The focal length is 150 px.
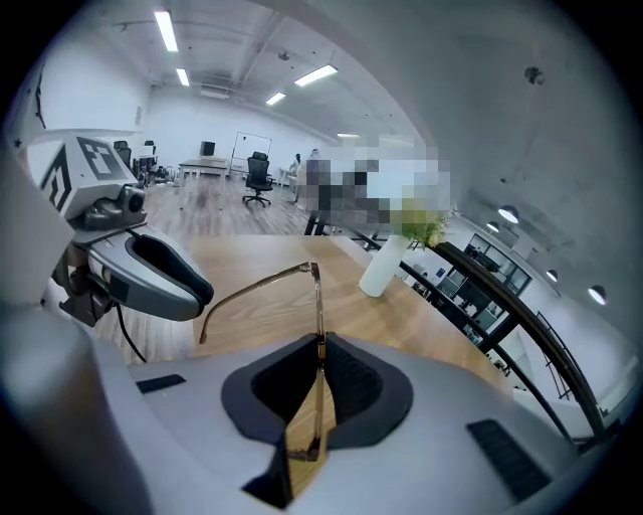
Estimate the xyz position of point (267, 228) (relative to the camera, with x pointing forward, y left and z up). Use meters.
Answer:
(2.440, 0.920, 0.498)

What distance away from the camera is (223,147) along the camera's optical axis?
3.853 metres

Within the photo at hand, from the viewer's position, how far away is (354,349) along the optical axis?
0.081 m

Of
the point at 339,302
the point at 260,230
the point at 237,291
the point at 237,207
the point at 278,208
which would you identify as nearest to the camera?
the point at 237,291

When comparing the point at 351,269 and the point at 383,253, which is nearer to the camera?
the point at 383,253

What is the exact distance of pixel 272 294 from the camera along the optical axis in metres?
0.374

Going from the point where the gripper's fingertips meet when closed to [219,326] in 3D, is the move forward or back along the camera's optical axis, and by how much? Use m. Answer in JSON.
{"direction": "forward", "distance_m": 0.145}

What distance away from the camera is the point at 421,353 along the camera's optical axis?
1.135 feet

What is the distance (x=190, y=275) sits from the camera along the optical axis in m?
0.116

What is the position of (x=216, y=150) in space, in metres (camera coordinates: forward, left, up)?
(3.786, 3.514, 3.588)

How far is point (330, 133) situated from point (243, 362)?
649.2 cm

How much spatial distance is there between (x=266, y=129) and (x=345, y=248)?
19.325 feet

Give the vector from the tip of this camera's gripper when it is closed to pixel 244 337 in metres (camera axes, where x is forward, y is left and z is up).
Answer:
(0.149, 0.144, -0.100)

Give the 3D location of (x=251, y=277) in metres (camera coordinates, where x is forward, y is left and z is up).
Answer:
(0.395, 0.196, -0.052)

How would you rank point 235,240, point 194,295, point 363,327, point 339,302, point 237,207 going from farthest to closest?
1. point 237,207
2. point 235,240
3. point 339,302
4. point 363,327
5. point 194,295

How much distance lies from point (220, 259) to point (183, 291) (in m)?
0.369

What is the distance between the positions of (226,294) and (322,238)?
546 millimetres

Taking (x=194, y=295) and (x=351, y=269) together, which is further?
(x=351, y=269)

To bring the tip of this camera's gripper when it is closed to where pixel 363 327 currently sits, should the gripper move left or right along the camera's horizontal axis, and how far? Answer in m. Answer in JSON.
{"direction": "right", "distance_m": 0.115}

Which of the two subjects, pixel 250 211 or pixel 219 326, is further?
pixel 250 211

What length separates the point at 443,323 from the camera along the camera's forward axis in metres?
0.494

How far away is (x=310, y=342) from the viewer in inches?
3.78

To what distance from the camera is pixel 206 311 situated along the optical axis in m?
0.264

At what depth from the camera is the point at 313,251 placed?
635mm

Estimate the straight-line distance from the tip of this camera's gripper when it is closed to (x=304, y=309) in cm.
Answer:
27.5

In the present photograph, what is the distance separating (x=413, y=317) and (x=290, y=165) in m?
5.924
